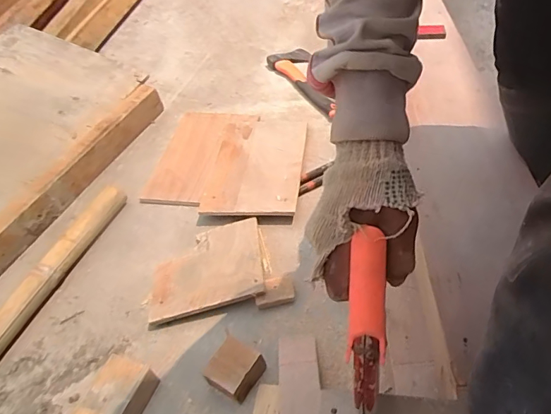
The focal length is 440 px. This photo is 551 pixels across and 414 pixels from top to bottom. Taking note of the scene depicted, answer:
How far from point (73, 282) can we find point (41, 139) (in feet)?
1.351

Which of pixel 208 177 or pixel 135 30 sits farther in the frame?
pixel 135 30

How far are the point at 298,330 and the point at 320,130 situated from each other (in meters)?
0.531

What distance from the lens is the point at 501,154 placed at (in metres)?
0.663

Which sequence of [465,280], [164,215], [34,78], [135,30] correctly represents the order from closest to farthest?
[465,280], [164,215], [34,78], [135,30]

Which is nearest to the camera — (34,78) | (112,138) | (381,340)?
(381,340)

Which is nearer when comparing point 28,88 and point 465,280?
point 465,280

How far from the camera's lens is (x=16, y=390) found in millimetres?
792

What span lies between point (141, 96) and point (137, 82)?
18.4cm

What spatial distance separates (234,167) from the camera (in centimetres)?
99.5

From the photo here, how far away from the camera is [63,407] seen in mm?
753

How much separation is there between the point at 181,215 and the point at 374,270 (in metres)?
0.718

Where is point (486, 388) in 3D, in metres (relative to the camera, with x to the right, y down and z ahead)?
(0.187, 0.161, 0.370)

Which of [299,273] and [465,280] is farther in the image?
[299,273]

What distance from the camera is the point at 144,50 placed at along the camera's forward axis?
1.488 m

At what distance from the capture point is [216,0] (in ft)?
5.548

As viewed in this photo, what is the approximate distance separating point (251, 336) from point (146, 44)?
3.713ft

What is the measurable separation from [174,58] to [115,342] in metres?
0.945

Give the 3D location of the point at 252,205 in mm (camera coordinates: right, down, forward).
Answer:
(-42, -4, 917)

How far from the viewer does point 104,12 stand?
163.8cm

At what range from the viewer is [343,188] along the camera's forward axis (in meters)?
0.322

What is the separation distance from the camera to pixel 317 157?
101.9 centimetres

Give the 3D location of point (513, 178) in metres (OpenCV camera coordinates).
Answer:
(0.368, -0.044, 0.631)
